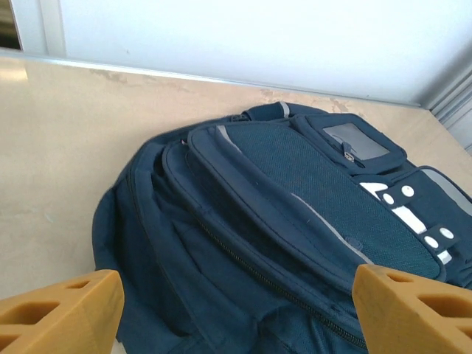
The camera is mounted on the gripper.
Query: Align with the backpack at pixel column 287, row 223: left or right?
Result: Right.
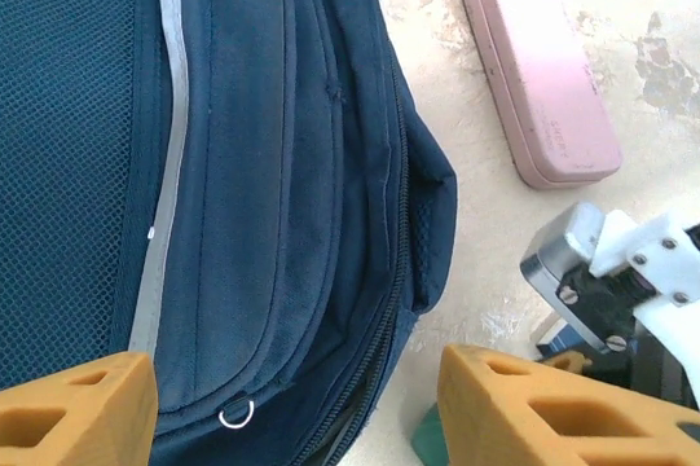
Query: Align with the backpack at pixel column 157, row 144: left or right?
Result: Left.
